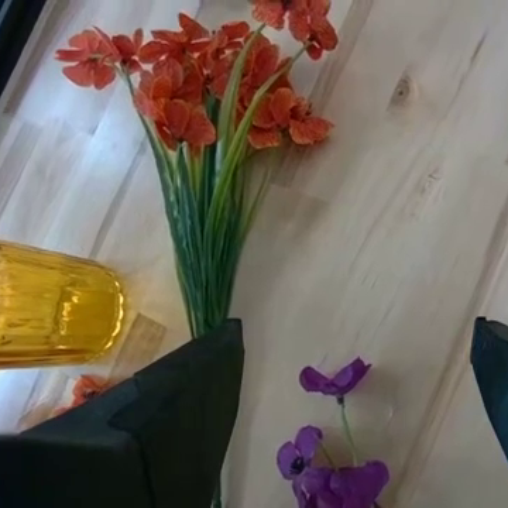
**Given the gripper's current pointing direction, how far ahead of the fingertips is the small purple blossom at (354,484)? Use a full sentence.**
Counting only the direction the gripper points, the small purple blossom at (354,484) is ahead of the jaw tips by 0.046 m.

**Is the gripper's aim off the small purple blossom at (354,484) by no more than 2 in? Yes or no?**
No.

